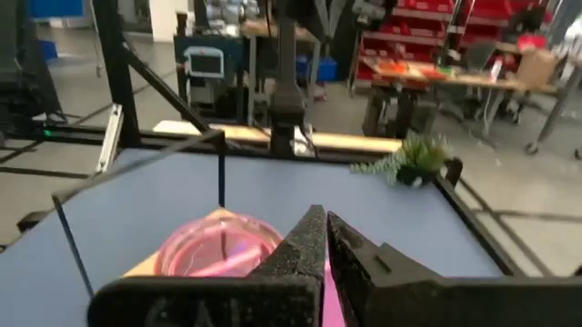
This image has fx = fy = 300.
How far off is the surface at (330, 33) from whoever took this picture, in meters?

0.31

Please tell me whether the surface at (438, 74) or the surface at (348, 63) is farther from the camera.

surface at (348, 63)

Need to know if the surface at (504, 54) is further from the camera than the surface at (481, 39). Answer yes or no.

no

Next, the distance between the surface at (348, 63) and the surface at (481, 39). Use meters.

1.54

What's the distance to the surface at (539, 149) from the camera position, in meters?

2.95

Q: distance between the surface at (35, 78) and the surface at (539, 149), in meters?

3.84

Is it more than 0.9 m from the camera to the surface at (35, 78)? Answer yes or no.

no

